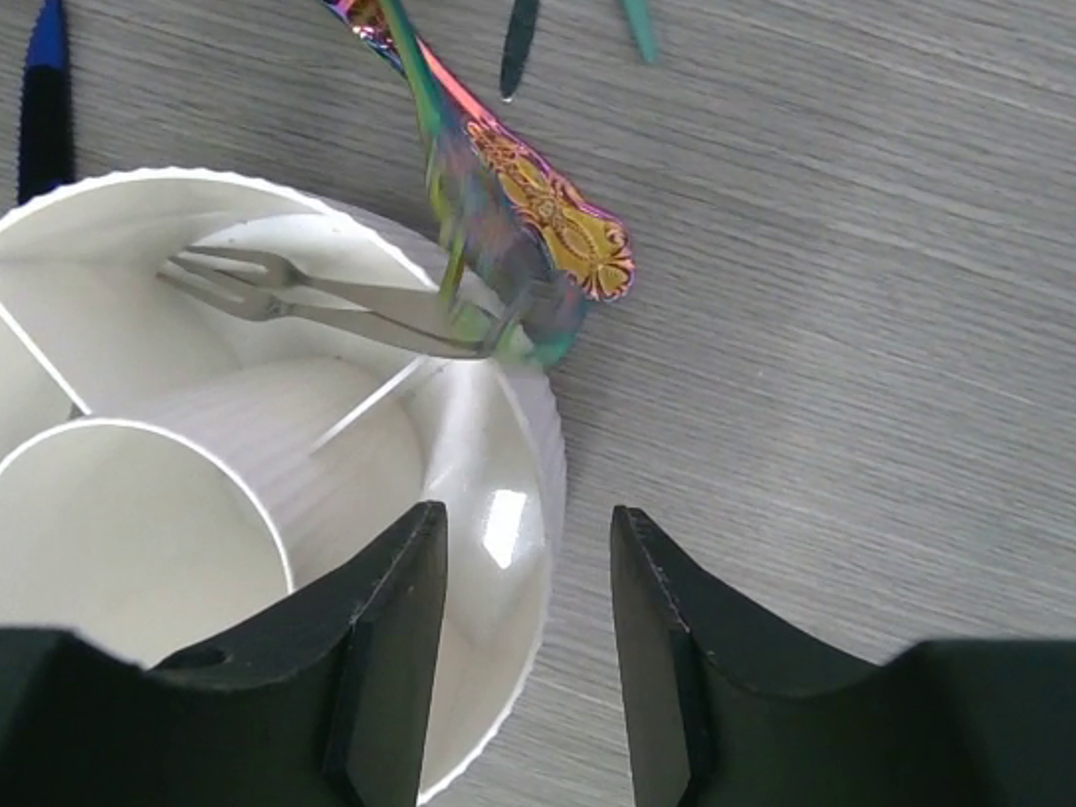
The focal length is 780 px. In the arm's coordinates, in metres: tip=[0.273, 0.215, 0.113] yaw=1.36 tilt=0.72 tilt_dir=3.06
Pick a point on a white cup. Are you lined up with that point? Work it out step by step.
White cup: pixel (145, 528)
Going straight down, the gripper lands at: (564, 435)
Gap right in the picture: about -0.099 m
Gap up in the picture: about -0.014 m
Picture right, in the arm's axes = (cos(yaw), sin(yaw)) = (cos(1.36), sin(1.36)) = (0.209, 0.978)
Picture up, in the arm's axes = (-sin(yaw), cos(yaw)) = (-0.978, 0.209)
Move = gap right * picture right + gap up * picture up = -0.099 * (0.209, 0.978) + (-0.014) * (-0.978, 0.209) = (-0.007, -0.100) m
Target = tip + move = (0.273, 0.215) + (-0.007, -0.100) = (0.266, 0.115) m
Length of the move = sqrt((-0.007)^2 + (-0.100)^2) = 0.100 m
Lined up (within 0.02 m)? 0.100 >= 0.02, so no
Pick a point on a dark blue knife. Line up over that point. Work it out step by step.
Dark blue knife: pixel (48, 159)
Going straight down, the gripper lands at: (564, 435)
Gap right in the picture: about -0.162 m
Gap up in the picture: about 0.085 m
Picture right, in the arm's axes = (cos(yaw), sin(yaw)) = (cos(1.36), sin(1.36)) = (0.209, 0.978)
Picture up, in the arm's axes = (-sin(yaw), cos(yaw)) = (-0.978, 0.209)
Move = gap right * picture right + gap up * picture up = -0.162 * (0.209, 0.978) + 0.085 * (-0.978, 0.209) = (-0.117, -0.141) m
Target = tip + move = (0.273, 0.215) + (-0.117, -0.141) = (0.156, 0.074) m
Length of the move = sqrt((-0.117)^2 + (-0.141)^2) = 0.183 m
Lined up before the move (within 0.02 m)? 0.183 >= 0.02, so no
